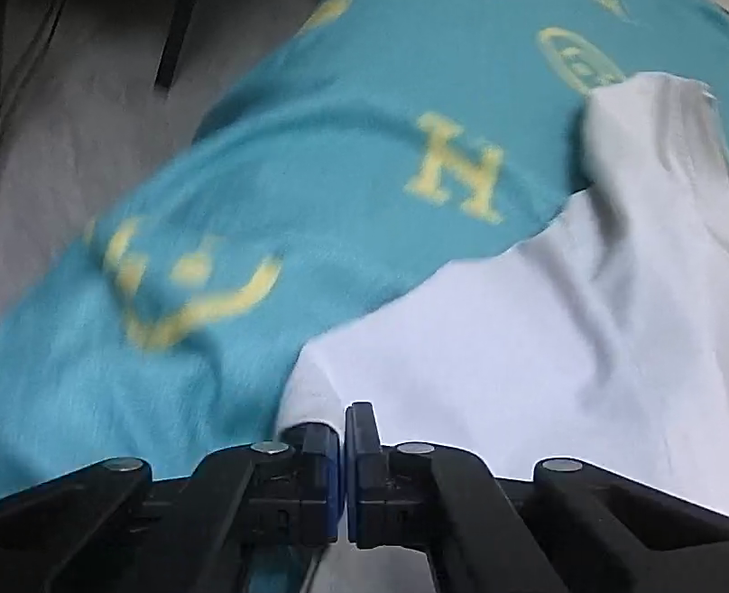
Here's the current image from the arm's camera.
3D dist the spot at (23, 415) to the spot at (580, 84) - 36 cm
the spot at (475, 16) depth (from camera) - 39 cm
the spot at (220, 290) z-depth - 19 cm
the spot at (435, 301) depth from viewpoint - 21 cm
